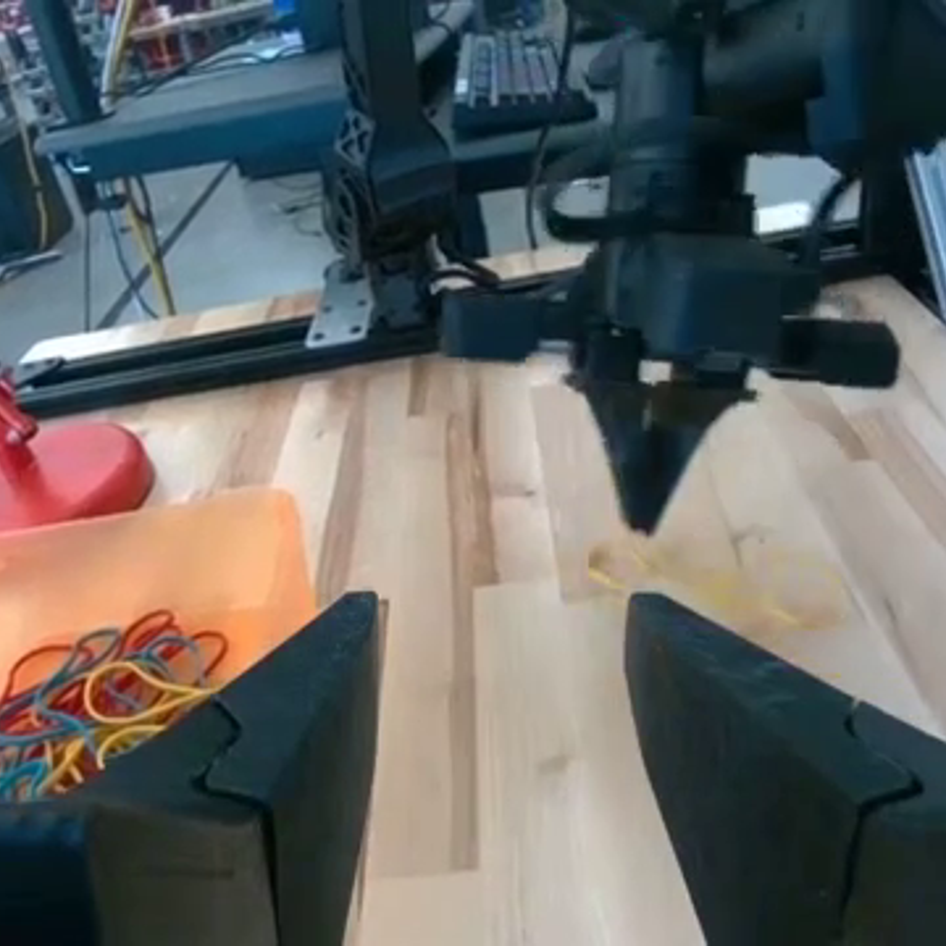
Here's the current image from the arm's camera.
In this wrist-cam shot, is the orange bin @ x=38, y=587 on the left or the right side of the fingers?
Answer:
Left, as far as I can tell.
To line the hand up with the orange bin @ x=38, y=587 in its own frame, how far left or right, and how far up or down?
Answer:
Go 22.2 centimetres left and 15.5 centimetres down.
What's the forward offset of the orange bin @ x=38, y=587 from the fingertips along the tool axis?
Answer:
31.3 centimetres in the pointing direction.
